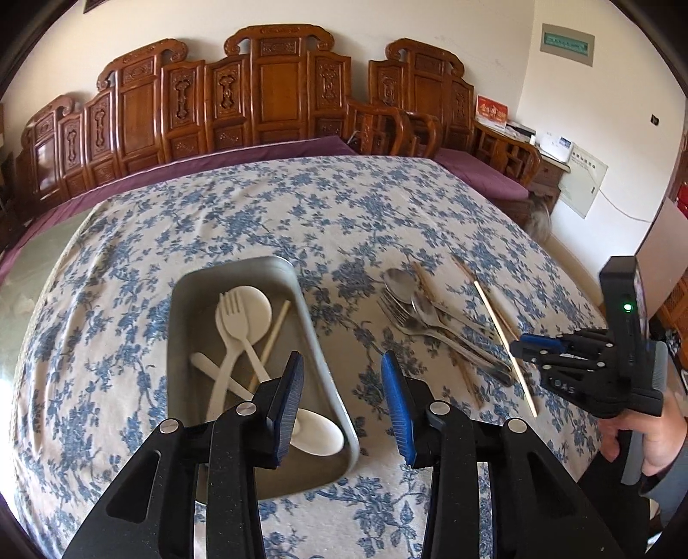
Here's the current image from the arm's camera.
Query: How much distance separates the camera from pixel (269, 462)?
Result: 6.5 centimeters
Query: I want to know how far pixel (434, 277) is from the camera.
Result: 33.7 centimeters
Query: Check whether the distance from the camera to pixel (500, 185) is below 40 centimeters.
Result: no
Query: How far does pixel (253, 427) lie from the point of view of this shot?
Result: 7.2 centimeters
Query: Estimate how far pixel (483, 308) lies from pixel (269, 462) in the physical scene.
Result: 31.7 centimeters
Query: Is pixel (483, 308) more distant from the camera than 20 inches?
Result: no
